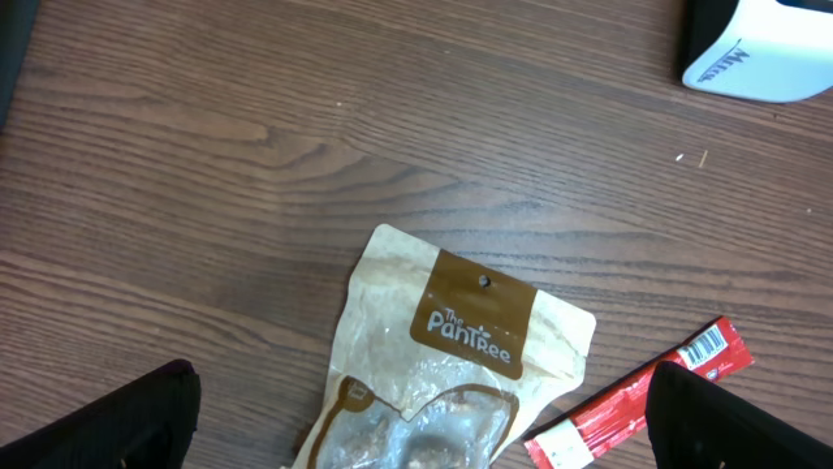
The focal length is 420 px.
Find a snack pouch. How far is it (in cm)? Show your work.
Position in the image: (461, 345)
Opposite edges: (334, 345), (542, 408)
Apparent size = √((542 − 334)² + (408 − 345)²) = 217 px
Actual size ≈ 13.4 cm
Distance = focal length × actual size ÷ apparent size = 420 × 13.4 ÷ 217 = 25.9 cm
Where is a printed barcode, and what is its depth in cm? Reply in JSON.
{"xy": [698, 352], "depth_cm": 27.3}
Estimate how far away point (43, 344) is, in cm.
26.8
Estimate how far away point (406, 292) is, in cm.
25.2
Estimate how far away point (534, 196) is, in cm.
28.5
